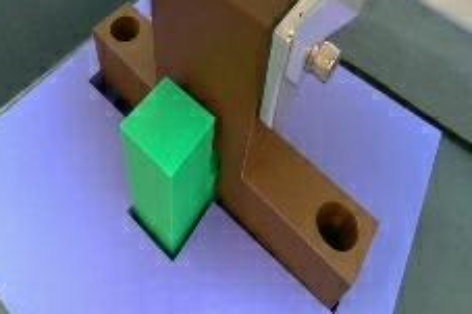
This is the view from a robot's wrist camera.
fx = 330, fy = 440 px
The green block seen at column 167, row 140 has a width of 4.4 centimeters.
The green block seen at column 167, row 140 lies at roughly 13.7 centimeters from the camera.
